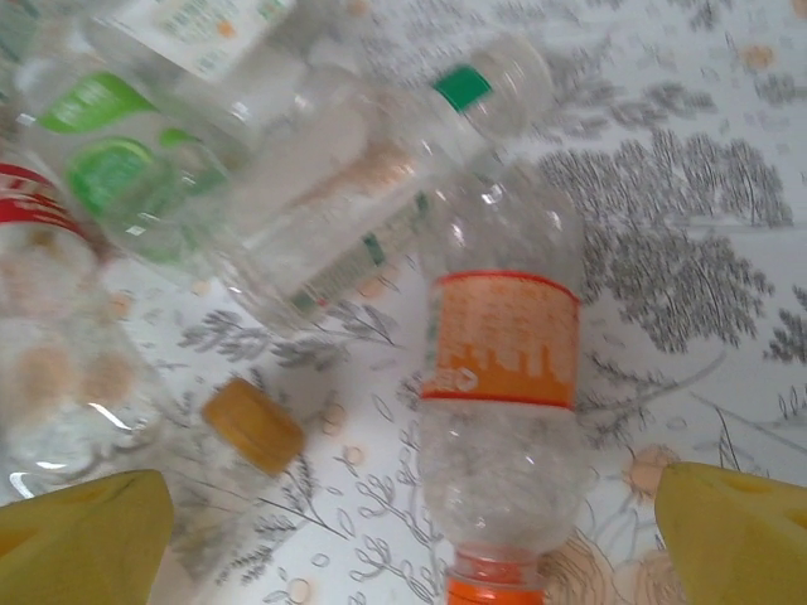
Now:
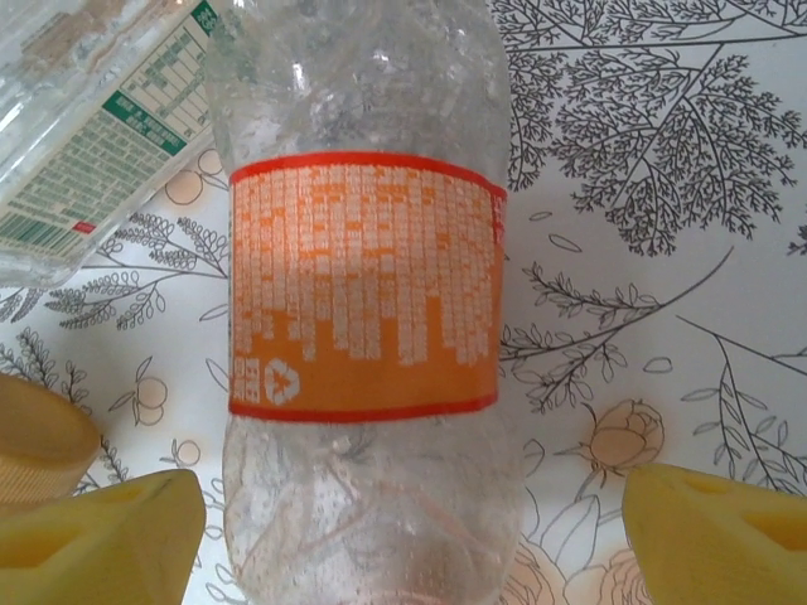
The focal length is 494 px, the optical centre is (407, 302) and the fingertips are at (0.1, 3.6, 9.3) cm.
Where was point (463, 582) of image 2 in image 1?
[549, 511]
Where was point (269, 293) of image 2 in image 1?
[462, 335]
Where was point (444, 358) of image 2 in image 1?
[549, 376]
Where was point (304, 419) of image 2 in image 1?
[478, 398]
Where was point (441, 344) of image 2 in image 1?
[548, 369]
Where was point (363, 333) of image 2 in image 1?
[511, 357]
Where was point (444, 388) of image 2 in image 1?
[549, 391]
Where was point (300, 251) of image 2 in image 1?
[481, 315]
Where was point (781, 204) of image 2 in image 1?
[756, 327]
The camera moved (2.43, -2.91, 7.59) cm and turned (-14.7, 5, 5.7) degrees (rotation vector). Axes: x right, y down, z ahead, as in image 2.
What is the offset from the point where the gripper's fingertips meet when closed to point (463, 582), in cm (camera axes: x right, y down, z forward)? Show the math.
Same point in image 1: (549, 511)
Lens distortion: small
Corrected for the turn = (549, 511) rotated by (14.7, -5, -5.7) degrees = (508, 359)
Disparity in y = 359 - 582 = -223 px
Pixels from centre = 359 - 302 = 57 px
Depth = (focal length · move down - pixels from centre · move ahead) / disparity = (494 · (-2.91) - 57 · 7.59) / (-223) = (-1437.54 - 432.63) / (-223) = -1870.17 / (-223) = 8.4 cm
Right of the camera = (x - centre x) · depth / focal length = (463 - 407) · 8.4 / 494 = 1.0 cm
Down from the camera = (y - centre y) · depth / focal length = (582 - 302) · 8.4 / 494 = 4.8 cm
Offset = (right, down, depth) - fingertips = (1.0, 4.8, 8.4) - (0.1, 3.6, 9.3) = (0.9, 1.2, -0.9) cm
Is that point where the fingertips would close? yes
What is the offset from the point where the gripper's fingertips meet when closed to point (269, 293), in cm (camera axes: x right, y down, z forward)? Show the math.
Same point in image 1: (462, 335)
Lens distortion: small
Corrected for the turn = (462, 335) rotated by (14.7, -5, -5.7) degrees = (416, 204)
Disparity in x = 416 - 269 = 147 px
Pixels from centre = 416 - 407 = 9 px
Depth = (focal length · move right - pixels from centre · move ahead) / disparity = (494 · 2.43 - 9 · 7.59) / 147 = (1200.42 - 68.31) / 147 = 1132.11 / 147 = 7.7 cm
Right of the camera = (x - centre x) · depth / focal length = (269 - 407) · 7.7 / 494 = -2.2 cm
Down from the camera = (y - centre y) · depth / focal length = (293 - 302) · 7.7 / 494 = -0.1 cm
Offset = (right, down, depth) - fingertips = (-2.2, -0.1, 7.7) - (0.1, 3.6, 9.3) = (-2.3, -3.7, -1.6) cm
Is that point where the fingertips would close? no
